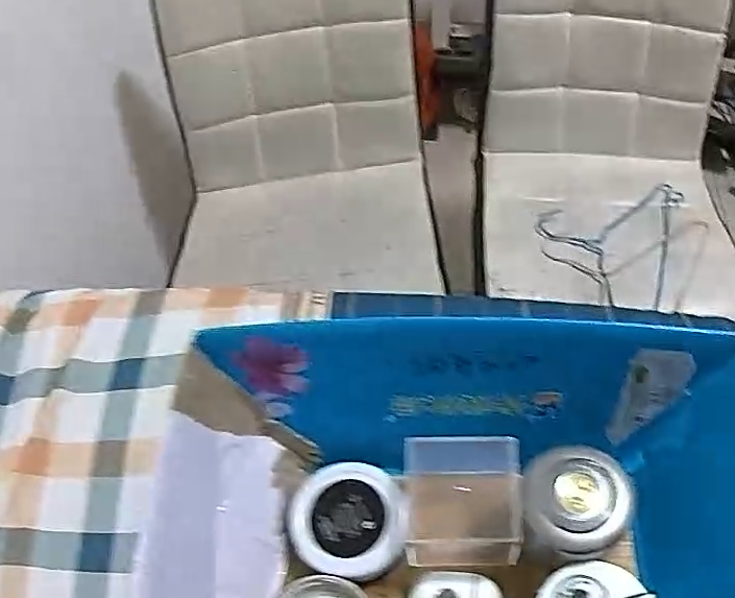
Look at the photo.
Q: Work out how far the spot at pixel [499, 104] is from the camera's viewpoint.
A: Close to 1.034 m.
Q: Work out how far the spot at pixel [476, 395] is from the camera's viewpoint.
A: Close to 0.378 m.
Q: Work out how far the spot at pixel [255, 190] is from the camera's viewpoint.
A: Close to 1.114 m.
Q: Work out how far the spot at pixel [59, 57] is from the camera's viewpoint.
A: Close to 0.888 m.
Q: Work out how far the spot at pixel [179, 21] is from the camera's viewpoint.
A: Close to 0.922 m.
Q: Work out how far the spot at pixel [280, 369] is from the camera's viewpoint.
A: Close to 0.381 m.
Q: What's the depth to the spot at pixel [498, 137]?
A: Somewhere near 1.073 m.
